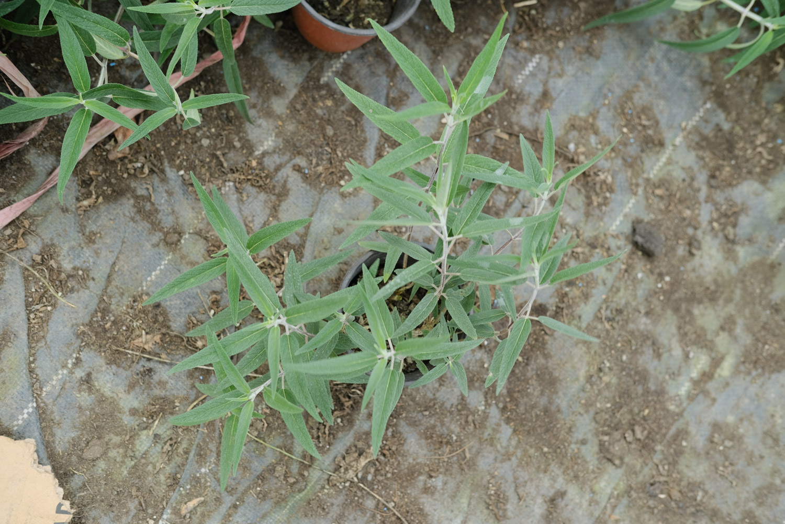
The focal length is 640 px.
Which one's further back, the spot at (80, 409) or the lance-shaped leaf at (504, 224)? the spot at (80, 409)
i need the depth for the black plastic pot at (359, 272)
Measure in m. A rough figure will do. approximately 0.75 m
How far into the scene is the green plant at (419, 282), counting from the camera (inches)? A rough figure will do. approximately 24 in
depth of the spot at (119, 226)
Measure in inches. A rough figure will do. approximately 31 in
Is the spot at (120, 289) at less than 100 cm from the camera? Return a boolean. true
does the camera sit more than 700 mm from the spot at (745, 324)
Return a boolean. true
